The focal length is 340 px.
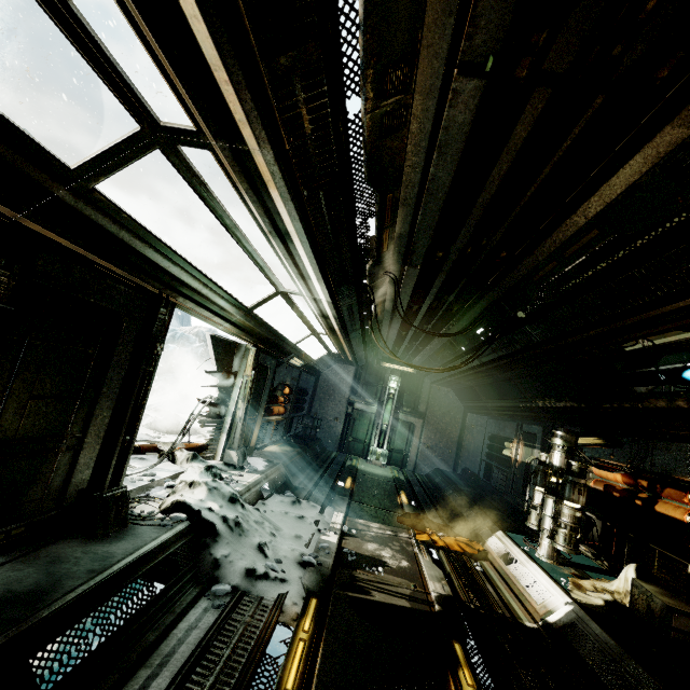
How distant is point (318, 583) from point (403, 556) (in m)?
2.23

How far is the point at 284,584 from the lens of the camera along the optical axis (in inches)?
171

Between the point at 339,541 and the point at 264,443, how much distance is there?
5102 millimetres

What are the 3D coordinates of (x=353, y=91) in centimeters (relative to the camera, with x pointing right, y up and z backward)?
(5, 172, -234)

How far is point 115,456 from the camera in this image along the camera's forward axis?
3889 millimetres

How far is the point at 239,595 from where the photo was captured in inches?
155

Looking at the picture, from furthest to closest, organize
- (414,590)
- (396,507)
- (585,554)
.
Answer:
(396,507)
(585,554)
(414,590)

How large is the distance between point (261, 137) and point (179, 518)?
14.8 feet

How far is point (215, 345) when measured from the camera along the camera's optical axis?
298 inches

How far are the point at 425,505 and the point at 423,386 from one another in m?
6.72

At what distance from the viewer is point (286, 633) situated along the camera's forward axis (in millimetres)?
6828

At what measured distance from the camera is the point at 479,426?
15.6 metres

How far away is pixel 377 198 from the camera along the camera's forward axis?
3.57 meters

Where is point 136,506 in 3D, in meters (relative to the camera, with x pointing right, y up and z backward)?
(-2.79, -2.15, -4.61)

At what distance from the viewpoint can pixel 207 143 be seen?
8.36ft

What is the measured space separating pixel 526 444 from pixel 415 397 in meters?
5.49

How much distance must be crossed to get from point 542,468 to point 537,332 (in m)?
3.41

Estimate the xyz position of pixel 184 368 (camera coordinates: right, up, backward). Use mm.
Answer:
(-9716, -1407, -20938)

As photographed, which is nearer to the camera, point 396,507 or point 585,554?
point 585,554

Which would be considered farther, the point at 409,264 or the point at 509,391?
the point at 509,391

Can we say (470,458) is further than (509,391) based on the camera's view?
Yes

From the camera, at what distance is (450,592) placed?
520cm

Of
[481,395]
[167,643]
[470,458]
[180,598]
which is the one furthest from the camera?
[470,458]
